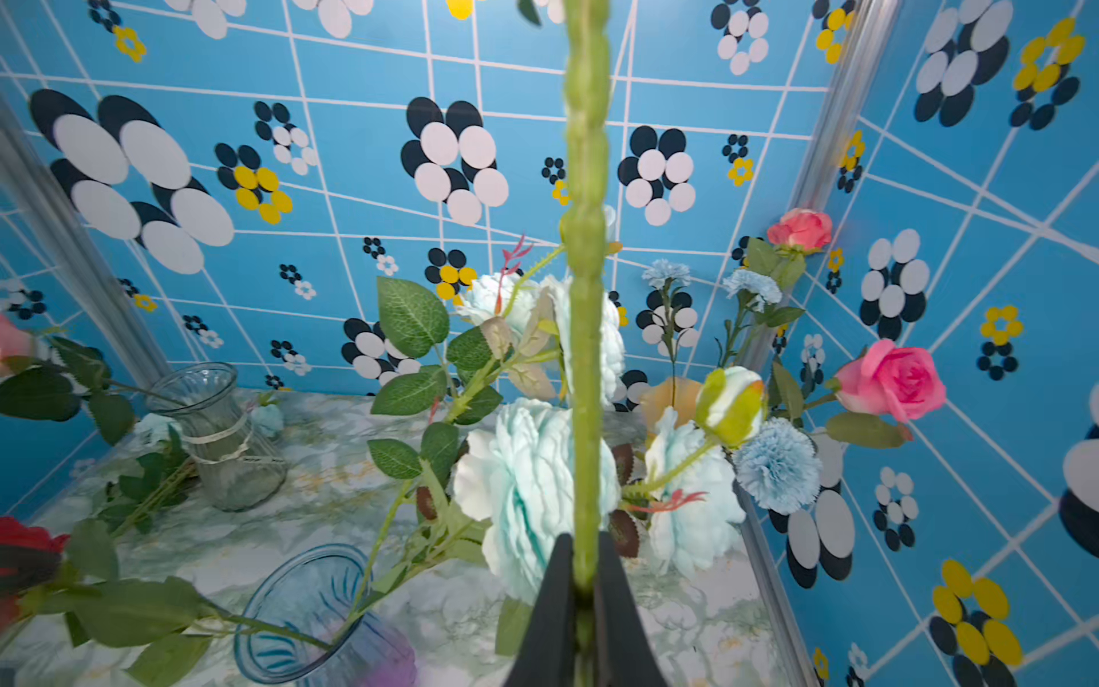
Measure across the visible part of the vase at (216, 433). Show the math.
True size ~ 22.6 cm
Edge pixels: (181, 368), (255, 505)
Size in pixels = sqrt((255 - 181)**2 + (505 - 368)**2) = 156 px
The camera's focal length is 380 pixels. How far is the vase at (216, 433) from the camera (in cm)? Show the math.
Depth = focal length * true size / size in pixels = 380 * 22.6 / 156 = 55.1 cm
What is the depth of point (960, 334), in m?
0.374
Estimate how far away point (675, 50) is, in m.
0.527
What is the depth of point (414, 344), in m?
0.230
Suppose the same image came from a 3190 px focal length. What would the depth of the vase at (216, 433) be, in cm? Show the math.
Depth = focal length * true size / size in pixels = 3190 * 22.6 / 156 = 462.1 cm
